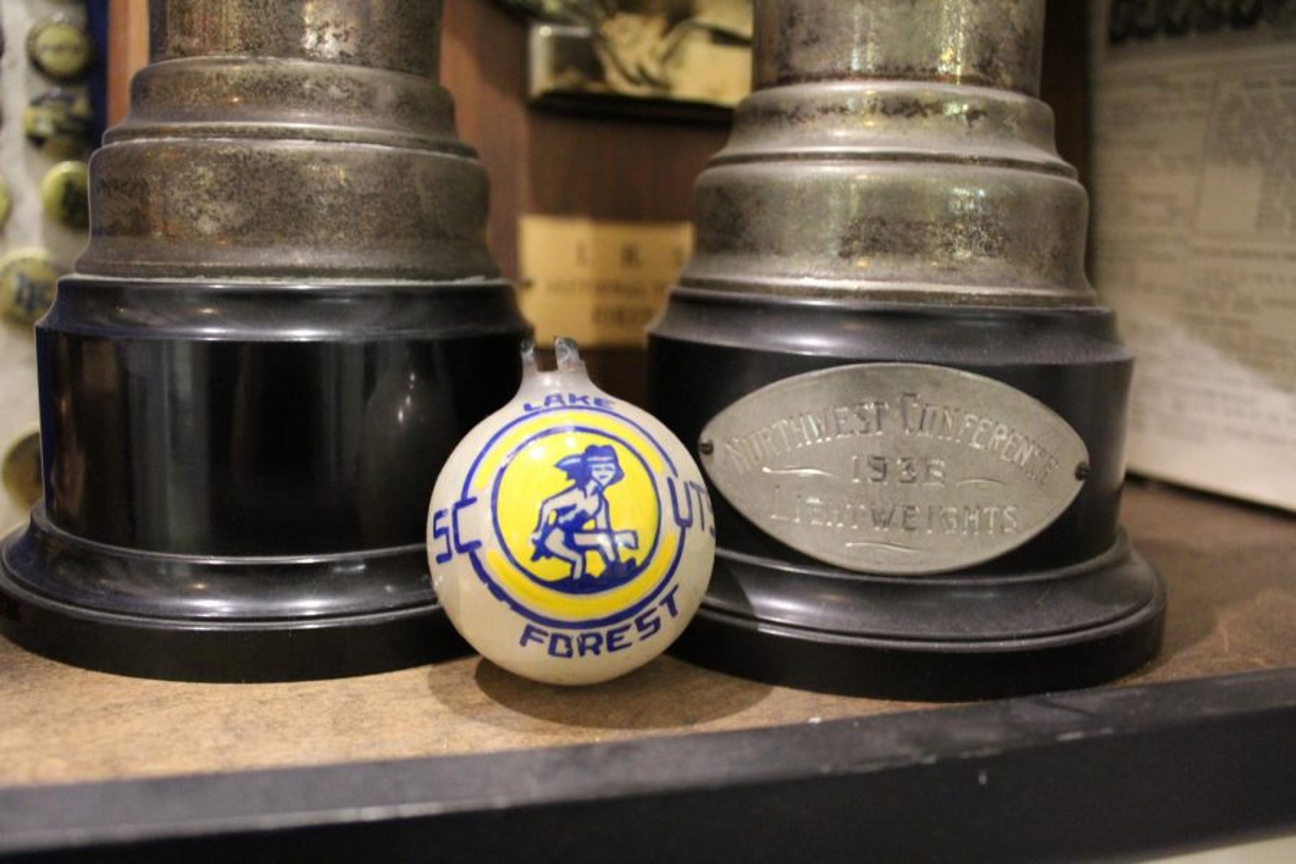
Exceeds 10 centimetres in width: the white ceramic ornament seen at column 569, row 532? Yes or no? no
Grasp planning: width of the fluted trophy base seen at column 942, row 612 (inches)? 5.7 inches
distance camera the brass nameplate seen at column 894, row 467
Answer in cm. 43.8 centimetres
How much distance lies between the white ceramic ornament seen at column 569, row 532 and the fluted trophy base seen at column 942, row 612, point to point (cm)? 9.9 centimetres
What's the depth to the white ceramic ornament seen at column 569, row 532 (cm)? 40.5 centimetres
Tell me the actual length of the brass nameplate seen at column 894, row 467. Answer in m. 0.095 metres
